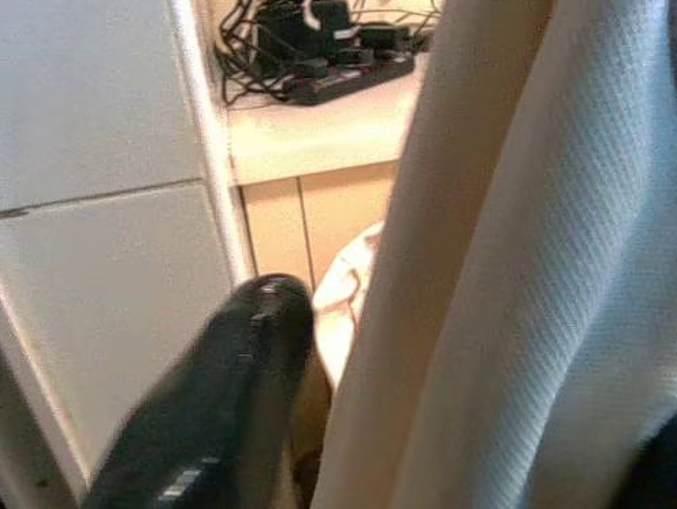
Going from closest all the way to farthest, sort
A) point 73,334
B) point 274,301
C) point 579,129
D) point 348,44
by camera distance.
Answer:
point 579,129, point 274,301, point 73,334, point 348,44

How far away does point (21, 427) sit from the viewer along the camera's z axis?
0.340m

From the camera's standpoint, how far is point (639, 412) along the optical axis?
0.063 meters

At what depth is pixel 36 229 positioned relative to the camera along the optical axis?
0.296 metres

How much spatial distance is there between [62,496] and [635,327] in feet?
1.332

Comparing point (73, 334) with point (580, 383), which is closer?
point (580, 383)

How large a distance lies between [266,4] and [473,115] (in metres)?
0.860

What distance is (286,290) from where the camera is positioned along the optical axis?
0.305 feet

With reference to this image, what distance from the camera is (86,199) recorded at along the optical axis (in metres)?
0.296

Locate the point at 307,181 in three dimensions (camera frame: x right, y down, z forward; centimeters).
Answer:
(-3.2, -7.6, 58.2)

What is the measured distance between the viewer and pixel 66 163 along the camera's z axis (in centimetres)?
28.5

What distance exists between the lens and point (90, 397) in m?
0.350

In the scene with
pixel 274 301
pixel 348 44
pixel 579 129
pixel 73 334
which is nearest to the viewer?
pixel 579 129

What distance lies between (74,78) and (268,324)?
0.239 m

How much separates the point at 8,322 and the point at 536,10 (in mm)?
328

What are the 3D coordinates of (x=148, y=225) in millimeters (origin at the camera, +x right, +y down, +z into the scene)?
(-104, -16, 310)

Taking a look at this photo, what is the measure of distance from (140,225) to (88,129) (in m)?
0.057

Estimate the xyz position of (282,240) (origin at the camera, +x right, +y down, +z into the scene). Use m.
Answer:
(-0.060, -0.014, 0.604)

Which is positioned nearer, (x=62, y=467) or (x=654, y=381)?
(x=654, y=381)

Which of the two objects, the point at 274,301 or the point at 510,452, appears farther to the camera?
the point at 274,301

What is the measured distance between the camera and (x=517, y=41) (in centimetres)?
6.3

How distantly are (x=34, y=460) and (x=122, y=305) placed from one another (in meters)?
0.118

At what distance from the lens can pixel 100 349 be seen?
0.337m
